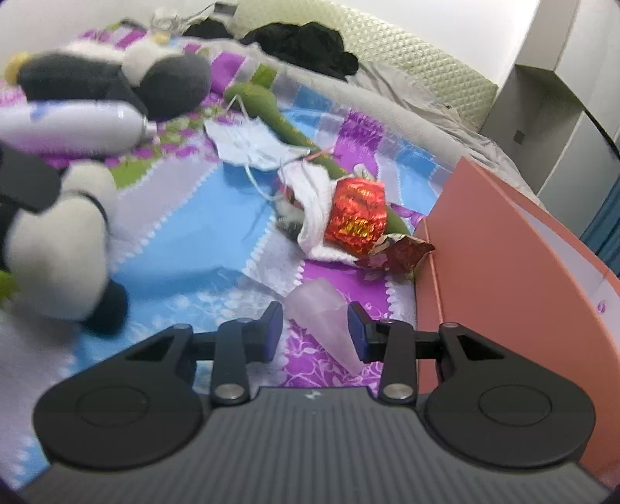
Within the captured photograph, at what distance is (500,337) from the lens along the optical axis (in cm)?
11.4

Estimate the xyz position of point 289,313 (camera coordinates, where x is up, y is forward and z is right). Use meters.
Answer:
(-0.042, 0.170, -0.014)

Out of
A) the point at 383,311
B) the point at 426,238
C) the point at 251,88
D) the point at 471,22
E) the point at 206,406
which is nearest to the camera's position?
the point at 206,406

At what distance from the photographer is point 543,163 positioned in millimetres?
1439

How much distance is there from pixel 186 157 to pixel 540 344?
332 millimetres

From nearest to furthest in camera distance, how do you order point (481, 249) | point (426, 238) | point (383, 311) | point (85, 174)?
point (85, 174)
point (481, 249)
point (383, 311)
point (426, 238)

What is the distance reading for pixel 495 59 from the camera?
1.433 meters

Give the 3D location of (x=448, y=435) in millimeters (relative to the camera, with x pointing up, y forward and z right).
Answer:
(-39, 44, 27)

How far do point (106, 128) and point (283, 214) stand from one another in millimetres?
217

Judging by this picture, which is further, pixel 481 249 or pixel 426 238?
pixel 426 238

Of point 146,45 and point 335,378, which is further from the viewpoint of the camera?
point 146,45

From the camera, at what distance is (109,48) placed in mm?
262

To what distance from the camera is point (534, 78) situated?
129.9cm

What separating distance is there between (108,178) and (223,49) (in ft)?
1.941

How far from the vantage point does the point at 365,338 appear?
10.3cm

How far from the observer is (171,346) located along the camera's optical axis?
78mm

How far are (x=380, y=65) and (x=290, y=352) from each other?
1133 mm

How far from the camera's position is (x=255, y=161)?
31.0 centimetres

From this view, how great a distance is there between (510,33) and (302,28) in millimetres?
1709

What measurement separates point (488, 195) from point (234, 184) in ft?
0.757

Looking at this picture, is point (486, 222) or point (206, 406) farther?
point (486, 222)

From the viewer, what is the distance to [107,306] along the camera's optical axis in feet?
0.383

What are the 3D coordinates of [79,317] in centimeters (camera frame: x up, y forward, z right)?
(-3.6, 10.2, -11.3)
